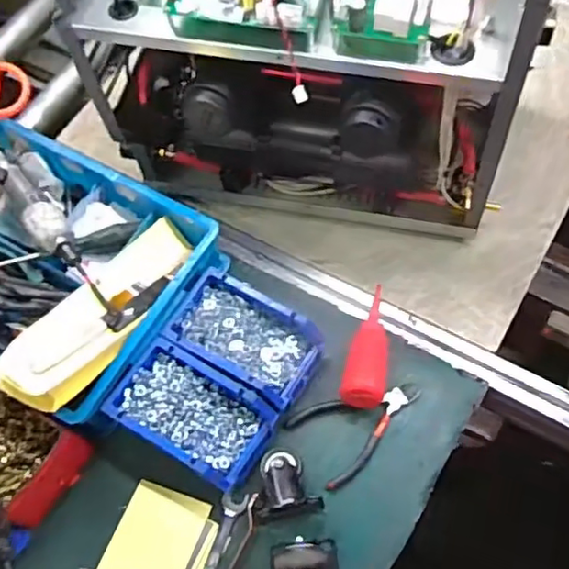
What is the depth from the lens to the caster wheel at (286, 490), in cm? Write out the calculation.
Edge pixels: (279, 449), (279, 519)
Real span across the view ≈ 7.6 cm
Apparent span = 519 - 449 = 70 px
Focal length ≈ 610 px
Depth = focal length × real span / apparent span = 610 × 7.6 / 70 = 66.2 cm
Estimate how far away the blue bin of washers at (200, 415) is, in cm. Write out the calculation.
Edge pixels: (129, 369), (261, 456)
Real span across the view ≈ 17.6 cm
Apparent span = √((261 - 129)² + (456 - 369)²) = 158 px
Depth = focal length × real span / apparent span = 610 × 17.6 / 158 = 67.9 cm
